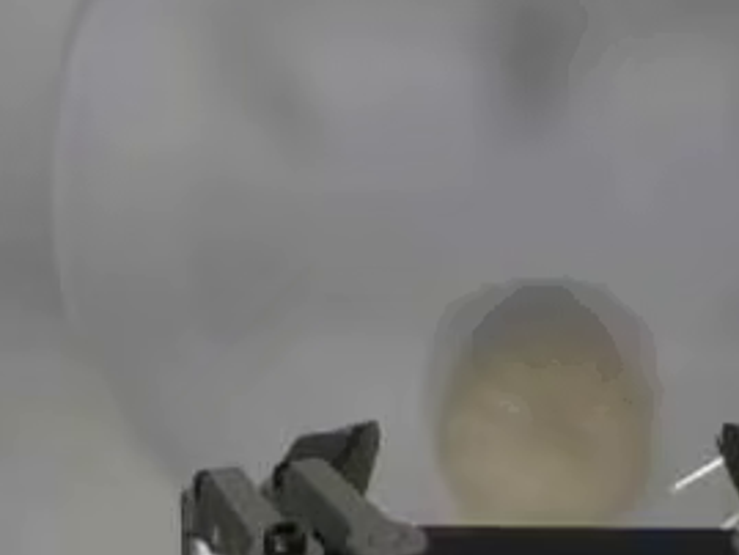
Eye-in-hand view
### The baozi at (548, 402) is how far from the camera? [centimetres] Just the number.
34.7

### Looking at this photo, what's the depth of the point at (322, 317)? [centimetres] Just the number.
35.2

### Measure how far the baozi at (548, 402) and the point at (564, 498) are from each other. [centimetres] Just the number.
3.7

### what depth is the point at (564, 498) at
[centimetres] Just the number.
34.5

